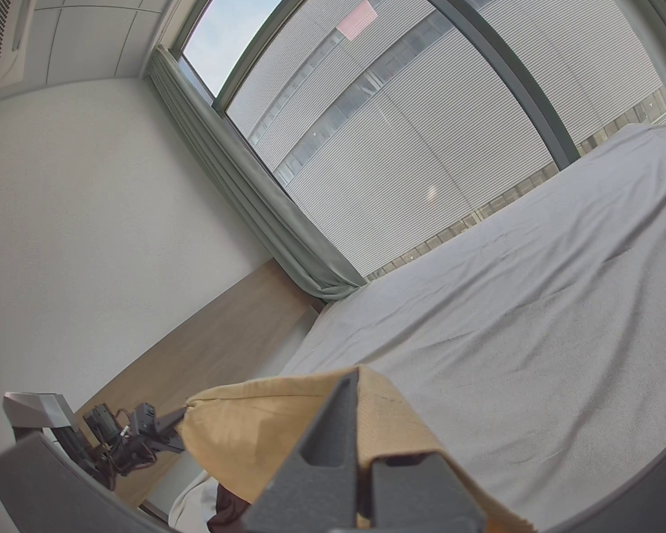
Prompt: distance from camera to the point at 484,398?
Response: 12.4in

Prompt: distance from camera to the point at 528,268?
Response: 18.3in

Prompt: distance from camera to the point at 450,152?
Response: 38.5in

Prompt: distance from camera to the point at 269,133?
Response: 54.2in

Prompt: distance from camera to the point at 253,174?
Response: 53.1in

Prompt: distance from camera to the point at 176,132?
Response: 58.2in

